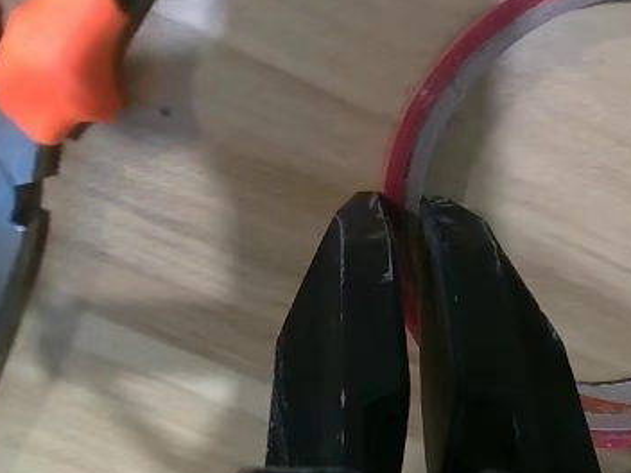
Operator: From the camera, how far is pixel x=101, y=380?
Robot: 150mm
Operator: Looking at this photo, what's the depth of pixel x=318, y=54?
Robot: 132mm
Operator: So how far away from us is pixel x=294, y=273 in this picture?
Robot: 144mm
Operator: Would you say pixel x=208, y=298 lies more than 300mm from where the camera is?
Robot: no
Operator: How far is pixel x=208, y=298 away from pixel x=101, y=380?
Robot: 29mm
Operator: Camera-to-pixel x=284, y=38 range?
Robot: 131mm
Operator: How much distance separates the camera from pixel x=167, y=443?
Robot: 154mm
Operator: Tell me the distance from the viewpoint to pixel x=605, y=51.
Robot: 131mm
